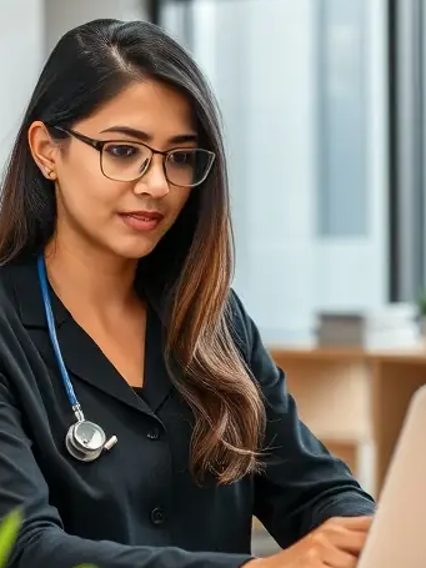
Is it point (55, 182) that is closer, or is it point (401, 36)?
point (55, 182)

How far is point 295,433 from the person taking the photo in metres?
2.15

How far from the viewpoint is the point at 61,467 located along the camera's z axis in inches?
76.6

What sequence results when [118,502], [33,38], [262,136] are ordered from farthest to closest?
[262,136] → [33,38] → [118,502]

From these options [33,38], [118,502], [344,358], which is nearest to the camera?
[118,502]

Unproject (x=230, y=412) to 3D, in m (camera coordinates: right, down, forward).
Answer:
(0.02, 0.15, 2.06)

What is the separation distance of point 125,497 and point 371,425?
11.3 feet

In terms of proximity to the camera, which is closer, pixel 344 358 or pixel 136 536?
pixel 136 536

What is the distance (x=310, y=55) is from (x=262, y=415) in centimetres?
420

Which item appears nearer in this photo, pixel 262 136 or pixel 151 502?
pixel 151 502

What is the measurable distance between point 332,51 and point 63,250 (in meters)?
4.13

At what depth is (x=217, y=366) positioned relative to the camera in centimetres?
208

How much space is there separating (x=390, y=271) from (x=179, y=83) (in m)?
3.99

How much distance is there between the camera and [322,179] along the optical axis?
6188 millimetres

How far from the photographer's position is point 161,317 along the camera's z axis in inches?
83.6

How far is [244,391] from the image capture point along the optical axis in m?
2.08

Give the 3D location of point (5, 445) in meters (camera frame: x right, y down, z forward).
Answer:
(-0.22, 0.17, 1.86)

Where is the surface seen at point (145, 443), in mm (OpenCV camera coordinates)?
(-79, 187, 2015)

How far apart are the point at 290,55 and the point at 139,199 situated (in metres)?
4.32

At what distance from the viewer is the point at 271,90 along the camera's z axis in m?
6.33

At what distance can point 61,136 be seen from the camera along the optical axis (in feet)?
6.76

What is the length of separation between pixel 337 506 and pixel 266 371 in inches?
8.6

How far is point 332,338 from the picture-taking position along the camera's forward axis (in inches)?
212
